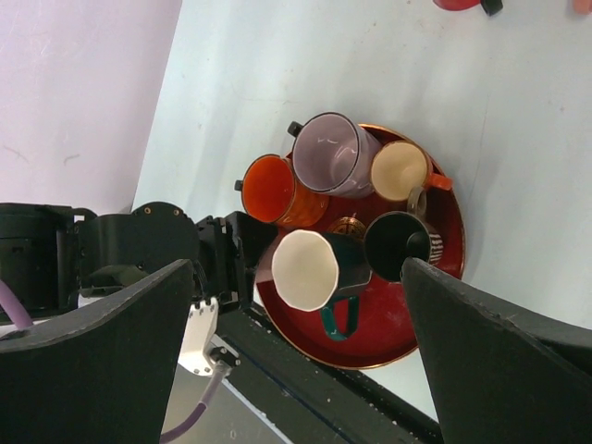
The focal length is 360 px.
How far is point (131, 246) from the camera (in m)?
0.24
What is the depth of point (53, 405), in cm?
6.7
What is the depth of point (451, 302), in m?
0.10
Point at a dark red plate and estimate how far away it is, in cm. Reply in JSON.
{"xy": [383, 338], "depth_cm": 43.3}
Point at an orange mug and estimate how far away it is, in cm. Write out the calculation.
Location: (276, 199)
Edges: (249, 168), (309, 225)
Size in the image = sqrt((309 - 249)^2 + (225 - 168)^2) = 83 px
Actual size: about 10.8 cm
Distance from the camera = focal length * actual size / size in the image = 360 * 10.8 / 83 = 46.8 cm
